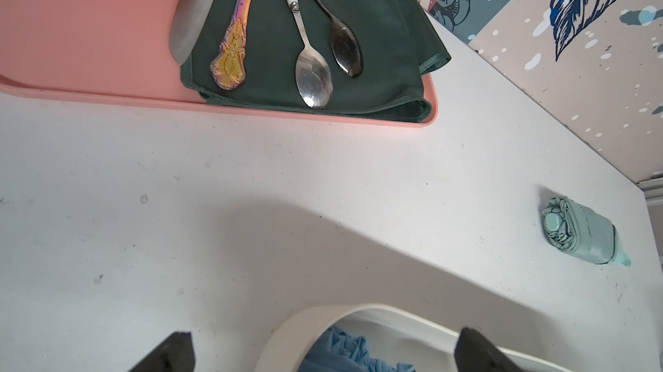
The side of the gripper that the green cloth at (580, 232) is on is the right.
The distance from the camera to the green cloth at (580, 232) is 34.9 centimeters.
To line up with the pink tray at (55, 17), the gripper must shift left.
Measured left/right from the fingertips, the spoon at (345, 48) sits 2.0 centimeters right.
The forward distance from the fingertips along the gripper's axis to the pink tray at (55, 17) is 14.3 centimeters.
In the pointing direction, the distance still to close between the jaws and the spoon at (345, 48) is 24.3 centimeters.
